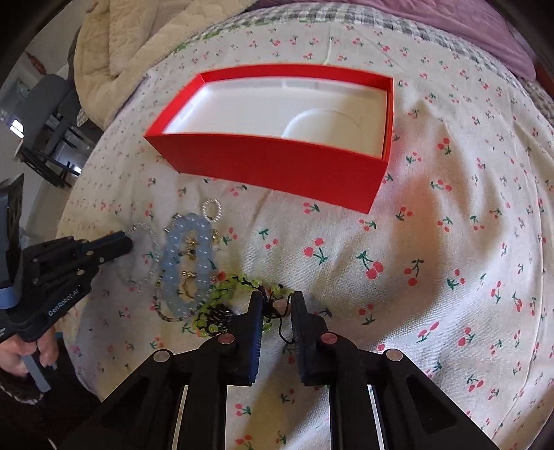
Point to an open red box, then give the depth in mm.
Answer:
(277,166), 123 mm

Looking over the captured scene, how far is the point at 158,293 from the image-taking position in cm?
15.5

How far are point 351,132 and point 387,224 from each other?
0.066 m

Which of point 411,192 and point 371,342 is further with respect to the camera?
point 411,192

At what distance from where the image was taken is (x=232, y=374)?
6.4cm

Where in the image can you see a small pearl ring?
[204, 209]

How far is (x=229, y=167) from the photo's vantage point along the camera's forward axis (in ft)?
0.475

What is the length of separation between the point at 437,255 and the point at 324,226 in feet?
0.249

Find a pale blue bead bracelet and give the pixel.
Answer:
[172,249]

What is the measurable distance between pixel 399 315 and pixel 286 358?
7.3 cm

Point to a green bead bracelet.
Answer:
(221, 287)

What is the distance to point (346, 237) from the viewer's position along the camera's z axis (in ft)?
0.435

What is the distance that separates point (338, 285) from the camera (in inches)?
4.92

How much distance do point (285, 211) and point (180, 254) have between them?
0.297ft

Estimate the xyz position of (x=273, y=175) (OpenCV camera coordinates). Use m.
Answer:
(-0.003, -0.045, 0.135)

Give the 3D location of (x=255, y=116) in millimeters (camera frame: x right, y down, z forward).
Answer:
(-17, -95, 139)

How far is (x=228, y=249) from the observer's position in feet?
0.489

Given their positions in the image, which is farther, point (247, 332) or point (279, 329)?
point (279, 329)

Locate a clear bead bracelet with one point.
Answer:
(154, 249)

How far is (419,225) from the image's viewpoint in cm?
12.0

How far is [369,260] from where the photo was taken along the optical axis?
0.124 m

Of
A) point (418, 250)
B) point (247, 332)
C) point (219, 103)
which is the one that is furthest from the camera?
point (219, 103)
